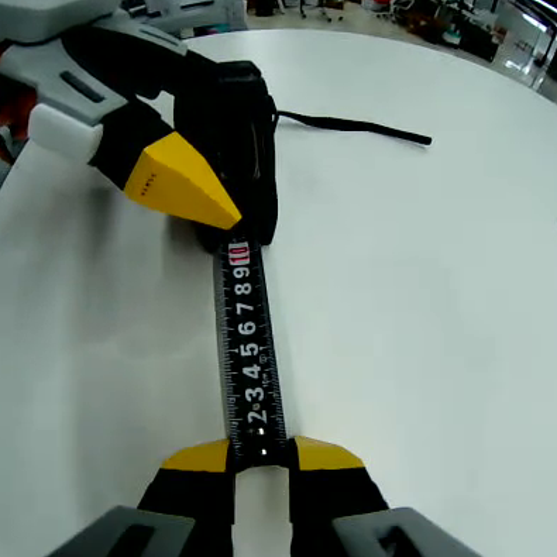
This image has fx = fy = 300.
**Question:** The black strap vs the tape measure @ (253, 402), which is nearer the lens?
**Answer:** the tape measure

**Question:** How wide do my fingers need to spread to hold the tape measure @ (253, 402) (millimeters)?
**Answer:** 23 millimetres

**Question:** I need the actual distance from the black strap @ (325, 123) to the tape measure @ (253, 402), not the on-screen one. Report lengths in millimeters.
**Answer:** 215 millimetres

